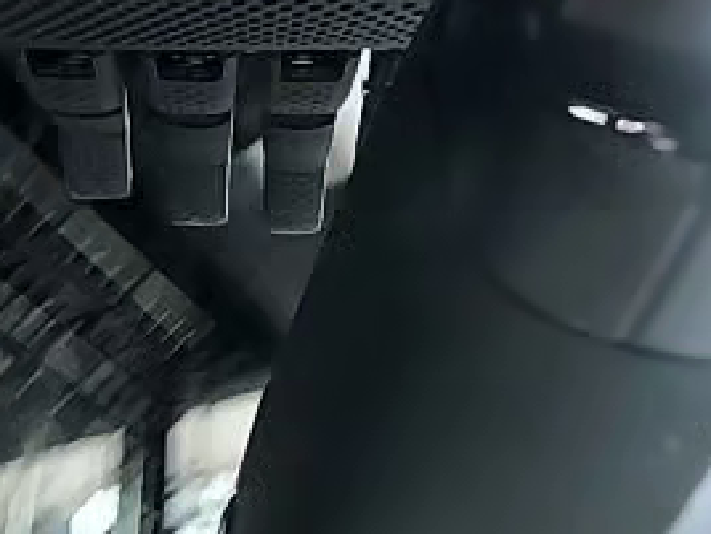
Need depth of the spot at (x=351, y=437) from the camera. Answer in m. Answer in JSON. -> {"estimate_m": 0.079}
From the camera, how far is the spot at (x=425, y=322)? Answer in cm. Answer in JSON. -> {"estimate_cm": 7.1}
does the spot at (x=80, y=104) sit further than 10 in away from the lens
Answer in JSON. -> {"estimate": false}
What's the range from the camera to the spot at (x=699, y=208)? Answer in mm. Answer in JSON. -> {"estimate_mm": 62}
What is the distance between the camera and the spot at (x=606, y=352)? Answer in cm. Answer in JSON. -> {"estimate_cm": 6.9}
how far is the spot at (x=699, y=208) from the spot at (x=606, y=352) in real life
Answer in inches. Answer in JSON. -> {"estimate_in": 0.6}
